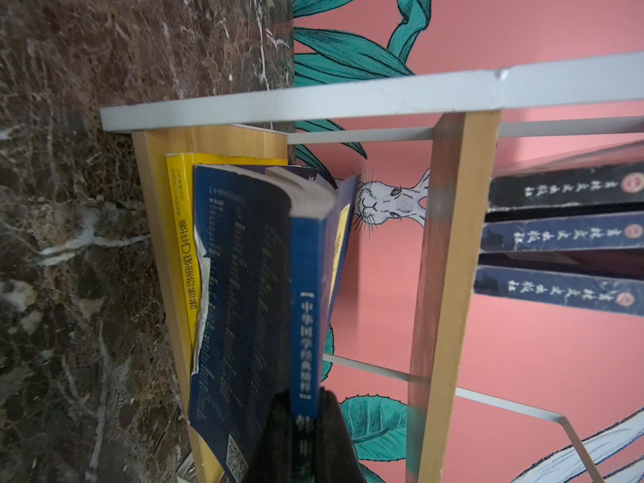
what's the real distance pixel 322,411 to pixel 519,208 10.3 cm
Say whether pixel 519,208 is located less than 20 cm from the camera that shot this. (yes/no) Yes
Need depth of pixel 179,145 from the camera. 17.4 cm
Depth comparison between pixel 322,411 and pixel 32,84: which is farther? Pixel 32,84
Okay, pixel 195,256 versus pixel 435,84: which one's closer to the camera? Pixel 435,84
